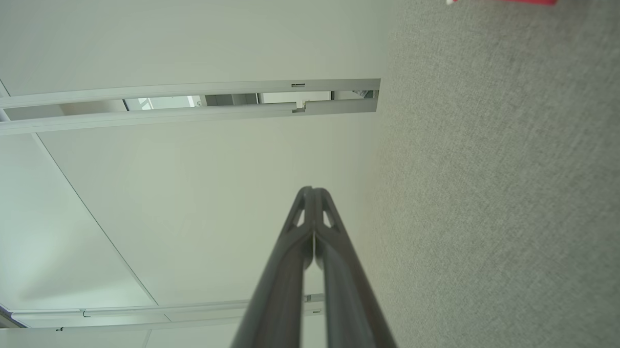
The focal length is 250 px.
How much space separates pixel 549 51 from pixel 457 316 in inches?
7.77

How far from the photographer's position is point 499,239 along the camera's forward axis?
0.161 meters

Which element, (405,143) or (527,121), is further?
(405,143)

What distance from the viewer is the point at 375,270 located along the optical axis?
0.415 meters

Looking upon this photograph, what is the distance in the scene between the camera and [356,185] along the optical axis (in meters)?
0.871

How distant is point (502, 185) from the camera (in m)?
0.157

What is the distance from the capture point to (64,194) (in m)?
0.791

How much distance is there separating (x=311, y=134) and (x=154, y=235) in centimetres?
69.5

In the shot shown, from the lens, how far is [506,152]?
15.3 cm

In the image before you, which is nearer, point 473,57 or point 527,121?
point 527,121

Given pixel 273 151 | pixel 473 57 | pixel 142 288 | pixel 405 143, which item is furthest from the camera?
pixel 142 288

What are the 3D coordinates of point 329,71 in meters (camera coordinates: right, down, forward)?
(0.052, -0.265, 0.654)

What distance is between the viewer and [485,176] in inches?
6.72

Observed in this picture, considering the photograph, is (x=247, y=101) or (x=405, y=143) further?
(x=247, y=101)

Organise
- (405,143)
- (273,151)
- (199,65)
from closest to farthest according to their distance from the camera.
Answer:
(405,143) → (199,65) → (273,151)

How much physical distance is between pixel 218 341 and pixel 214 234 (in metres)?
0.596

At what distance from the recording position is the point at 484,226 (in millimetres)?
173

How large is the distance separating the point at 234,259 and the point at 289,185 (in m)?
0.431

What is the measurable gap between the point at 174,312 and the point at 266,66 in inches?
48.16

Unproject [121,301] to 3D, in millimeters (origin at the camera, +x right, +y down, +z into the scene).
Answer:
(-876, 595, 1123)

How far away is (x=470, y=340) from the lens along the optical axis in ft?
0.625

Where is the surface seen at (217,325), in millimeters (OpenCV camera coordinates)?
(-451, 744, 1212)

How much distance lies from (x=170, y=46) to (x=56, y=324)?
1545mm
